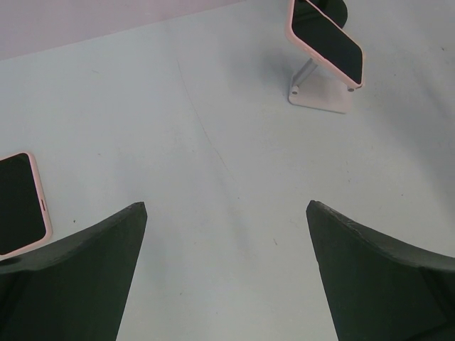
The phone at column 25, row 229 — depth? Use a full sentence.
In this image, the depth of the phone at column 25, row 229 is roughly 39.8 centimeters.
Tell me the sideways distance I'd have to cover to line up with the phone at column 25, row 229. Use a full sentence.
Relative to the jaws, the side-to-side position of the phone at column 25, row 229 is 29.3 centimeters to the left.
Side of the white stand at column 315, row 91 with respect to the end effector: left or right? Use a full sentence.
For alignment with the white stand at column 315, row 91, the direction of travel is right.
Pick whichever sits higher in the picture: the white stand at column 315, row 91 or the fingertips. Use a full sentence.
In the picture, the white stand at column 315, row 91 appears higher than the fingertips.
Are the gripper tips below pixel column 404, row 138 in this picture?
Yes.
